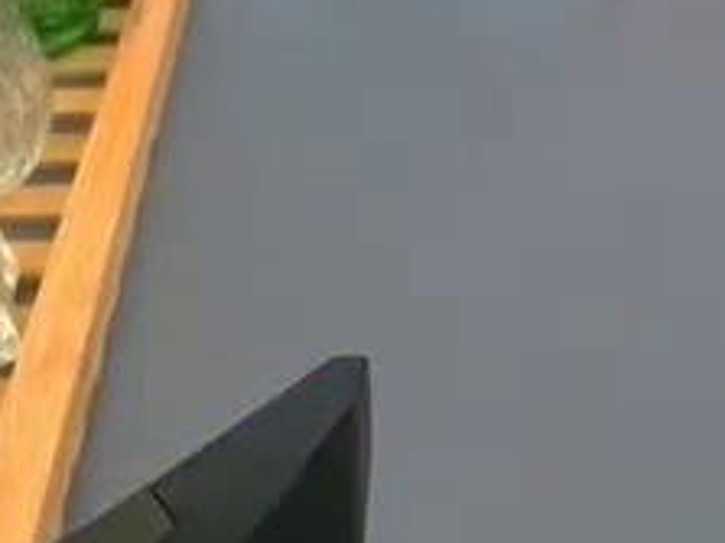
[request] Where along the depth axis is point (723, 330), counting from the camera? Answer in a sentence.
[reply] It's roughly 309 mm from the lens.
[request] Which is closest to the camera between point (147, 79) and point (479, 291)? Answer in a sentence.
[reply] The closer one is point (479, 291).
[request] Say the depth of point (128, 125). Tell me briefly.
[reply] Roughly 358 mm.
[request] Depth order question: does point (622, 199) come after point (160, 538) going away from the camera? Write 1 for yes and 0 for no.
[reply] 1
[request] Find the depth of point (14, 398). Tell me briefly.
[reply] Estimated at 278 mm.
